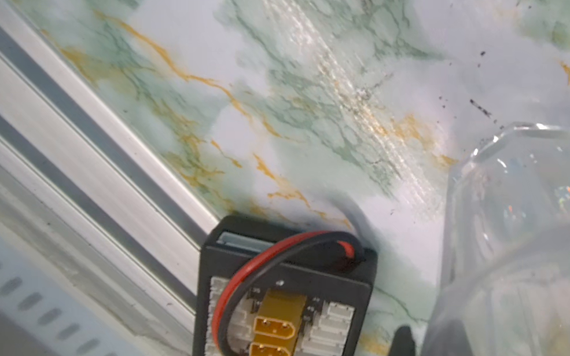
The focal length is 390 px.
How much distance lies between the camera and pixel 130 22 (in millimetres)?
157

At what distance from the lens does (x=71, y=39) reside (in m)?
0.169

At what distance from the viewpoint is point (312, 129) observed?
153mm

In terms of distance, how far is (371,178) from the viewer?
0.154m

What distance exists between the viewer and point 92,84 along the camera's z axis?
175mm

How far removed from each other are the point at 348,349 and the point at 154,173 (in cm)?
10.6

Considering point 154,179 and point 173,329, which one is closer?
point 154,179

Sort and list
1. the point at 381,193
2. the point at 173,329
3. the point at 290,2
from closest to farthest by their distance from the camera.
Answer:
the point at 290,2, the point at 381,193, the point at 173,329

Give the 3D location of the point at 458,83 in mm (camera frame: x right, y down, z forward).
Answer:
(59, -31, 123)

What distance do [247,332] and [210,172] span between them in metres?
0.063

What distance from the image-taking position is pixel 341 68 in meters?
0.137

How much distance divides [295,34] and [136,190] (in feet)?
0.323

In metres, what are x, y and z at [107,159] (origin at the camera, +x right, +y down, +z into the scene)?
(-0.067, -0.009, 0.192)

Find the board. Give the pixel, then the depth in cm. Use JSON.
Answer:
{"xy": [281, 352], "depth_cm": 17.6}

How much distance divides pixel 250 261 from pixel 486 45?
0.114m

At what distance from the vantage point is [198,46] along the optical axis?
0.152 m

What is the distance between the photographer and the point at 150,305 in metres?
0.226

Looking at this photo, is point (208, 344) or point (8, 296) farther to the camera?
point (8, 296)
